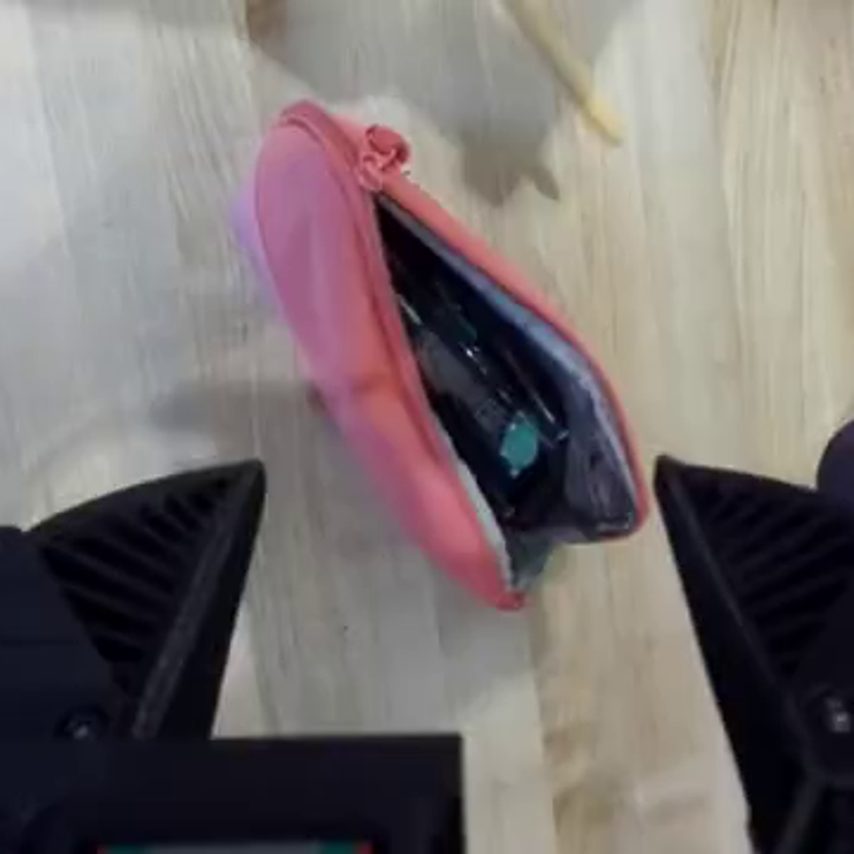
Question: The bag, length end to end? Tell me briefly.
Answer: The real-world length of the bag comes to approximately 8.8 inches.

